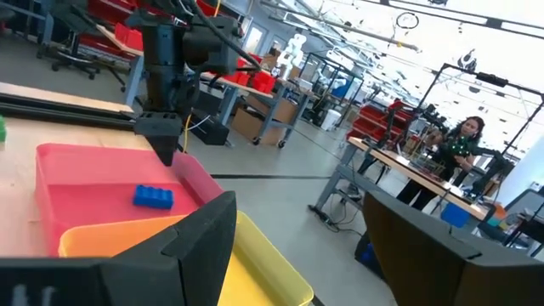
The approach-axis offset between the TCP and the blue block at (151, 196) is 12.2 inches.
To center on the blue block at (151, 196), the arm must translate left.
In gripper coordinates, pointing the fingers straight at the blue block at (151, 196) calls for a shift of 8.5 inches to the left and 6.8 inches down.
